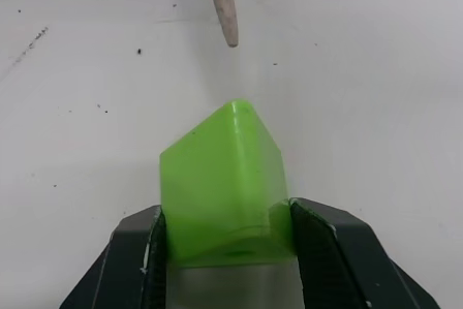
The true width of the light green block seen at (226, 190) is three centimetres.
